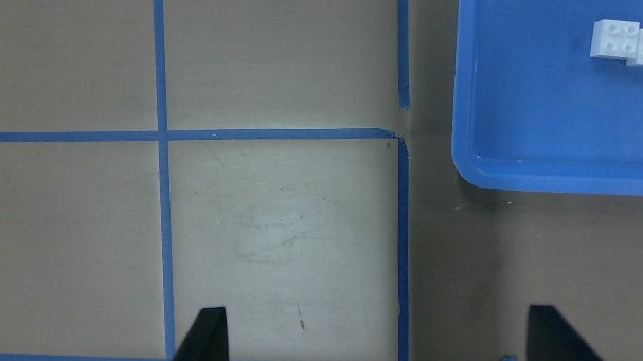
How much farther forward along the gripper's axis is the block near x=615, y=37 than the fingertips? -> Close to 0.297m.
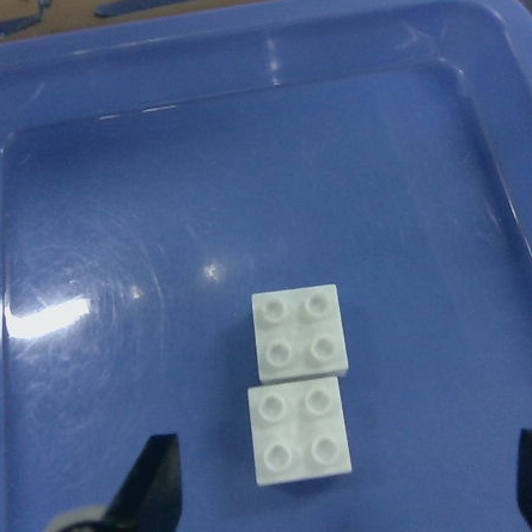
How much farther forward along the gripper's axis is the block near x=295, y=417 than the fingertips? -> Close to 0.030m.
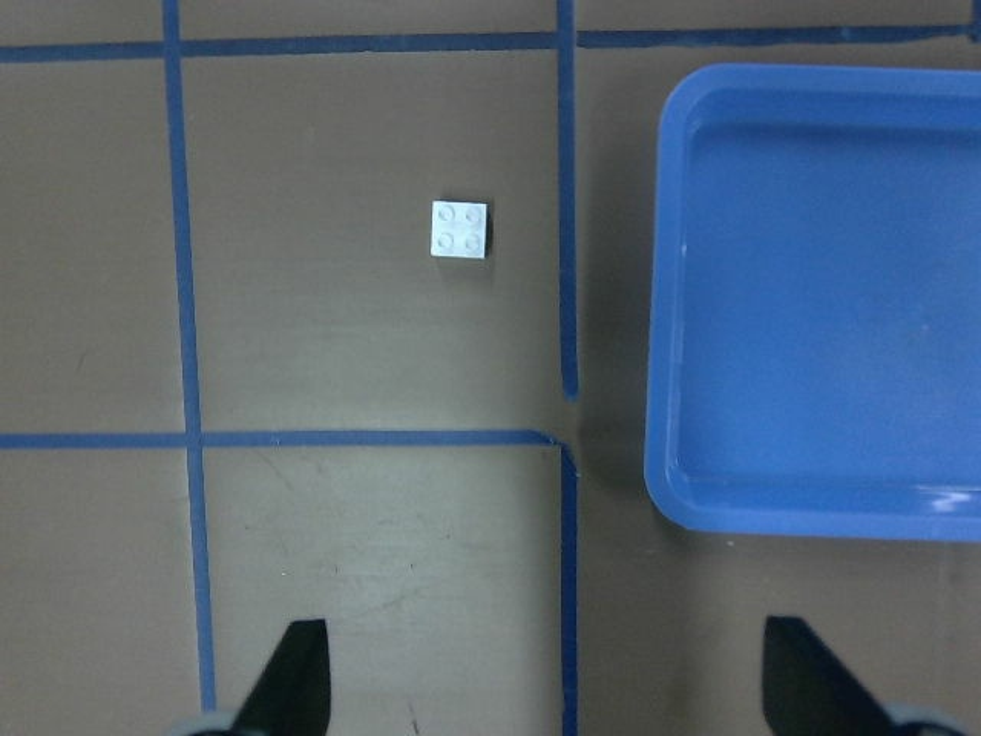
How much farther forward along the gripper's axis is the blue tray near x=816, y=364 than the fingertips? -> Close to 0.288m.
